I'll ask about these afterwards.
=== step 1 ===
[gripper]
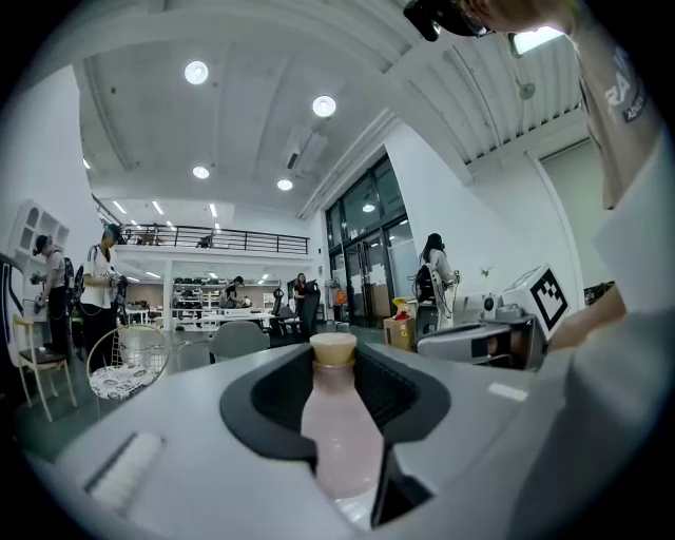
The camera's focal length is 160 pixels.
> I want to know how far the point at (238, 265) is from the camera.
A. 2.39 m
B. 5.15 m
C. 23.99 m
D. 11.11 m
B.
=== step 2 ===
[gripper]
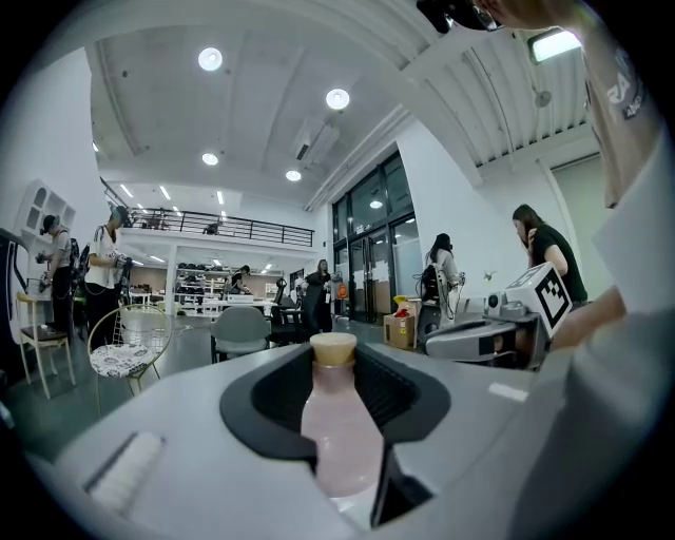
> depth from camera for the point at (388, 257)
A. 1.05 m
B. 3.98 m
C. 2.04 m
B.
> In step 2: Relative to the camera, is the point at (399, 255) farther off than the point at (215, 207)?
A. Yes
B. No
B.
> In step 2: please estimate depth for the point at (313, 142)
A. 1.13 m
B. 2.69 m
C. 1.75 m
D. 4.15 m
D.
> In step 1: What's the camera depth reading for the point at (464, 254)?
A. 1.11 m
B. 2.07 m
B.
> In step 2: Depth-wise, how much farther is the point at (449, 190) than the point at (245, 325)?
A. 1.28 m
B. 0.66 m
A.
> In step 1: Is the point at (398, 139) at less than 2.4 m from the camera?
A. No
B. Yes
A.
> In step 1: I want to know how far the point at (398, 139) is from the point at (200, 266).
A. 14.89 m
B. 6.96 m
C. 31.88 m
B.
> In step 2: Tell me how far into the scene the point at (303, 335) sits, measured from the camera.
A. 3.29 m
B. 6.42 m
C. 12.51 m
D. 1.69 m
D.
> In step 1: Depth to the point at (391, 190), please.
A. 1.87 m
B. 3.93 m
B.
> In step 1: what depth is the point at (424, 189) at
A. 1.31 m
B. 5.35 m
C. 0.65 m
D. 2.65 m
D.
